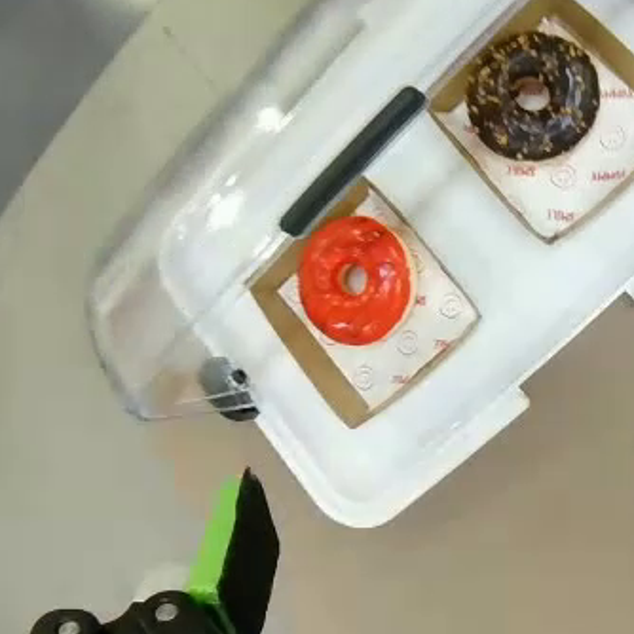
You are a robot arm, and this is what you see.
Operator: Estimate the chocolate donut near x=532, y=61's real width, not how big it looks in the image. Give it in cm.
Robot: 9.2
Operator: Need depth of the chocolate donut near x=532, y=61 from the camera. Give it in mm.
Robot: 452
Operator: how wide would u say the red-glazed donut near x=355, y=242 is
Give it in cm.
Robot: 8.6
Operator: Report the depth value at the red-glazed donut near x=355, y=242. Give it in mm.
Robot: 493
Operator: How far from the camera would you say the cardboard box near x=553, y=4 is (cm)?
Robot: 45.5
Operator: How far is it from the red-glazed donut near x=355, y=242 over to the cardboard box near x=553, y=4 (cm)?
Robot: 22.2
